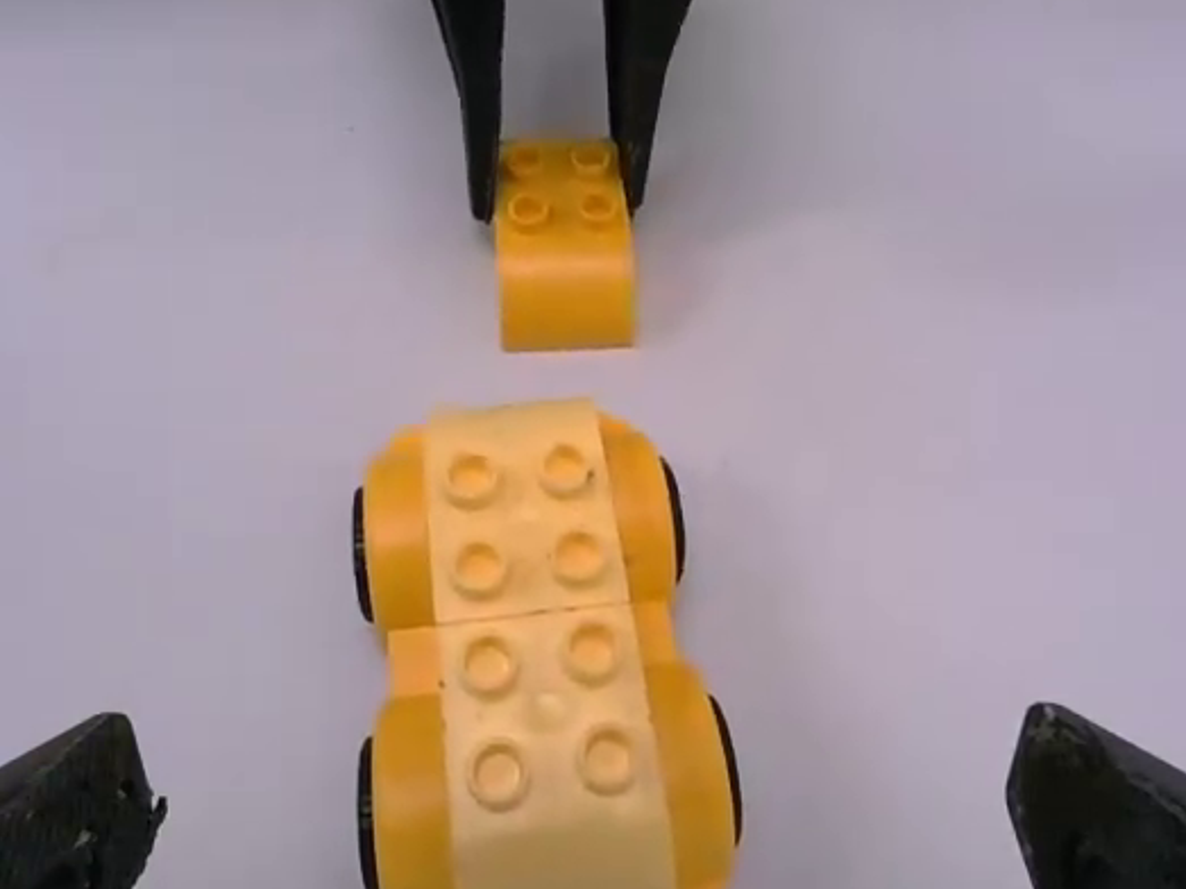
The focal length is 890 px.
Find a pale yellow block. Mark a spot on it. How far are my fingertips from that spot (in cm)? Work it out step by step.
Where the fingertips would meet: pixel (580, 760), depth ≈ 9.5 cm
Pale yellow block: pixel (563, 865), depth ≈ 13.2 cm
Ahead = object depth - fingertip depth = 13.2 - 9.5 = 3.7 cm
Right of the fingertips ≈ -0.2 cm
Down from the fingertips ≈ 3.0 cm
Total distance = √(ahead² + right² + down²) = √(3.7² + (-0.2)² + 3.0²) = 4.8 cm
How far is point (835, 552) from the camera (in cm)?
19.5
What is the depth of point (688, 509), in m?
0.20
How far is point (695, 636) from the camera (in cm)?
18.4
